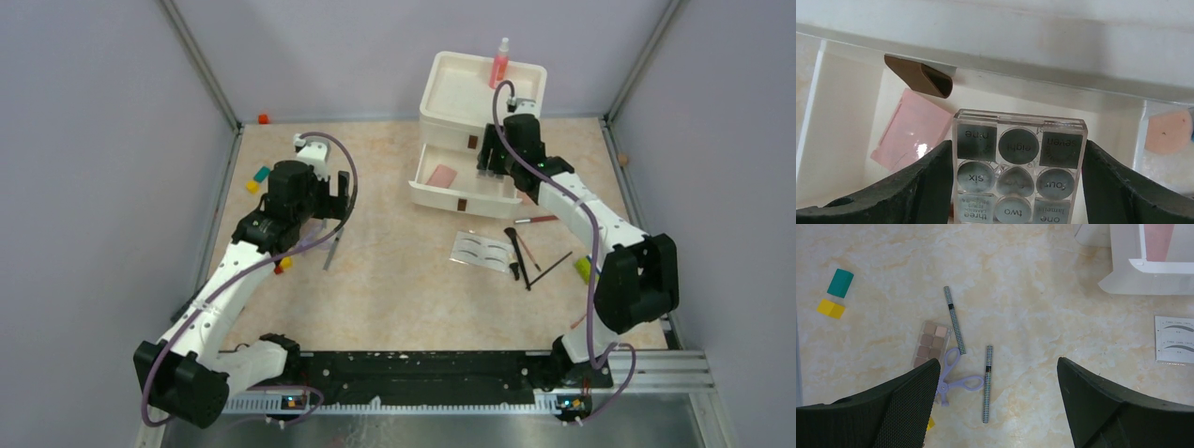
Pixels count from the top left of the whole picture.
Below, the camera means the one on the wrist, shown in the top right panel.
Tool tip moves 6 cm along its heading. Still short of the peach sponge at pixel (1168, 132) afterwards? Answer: yes
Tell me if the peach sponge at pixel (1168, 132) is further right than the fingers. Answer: yes
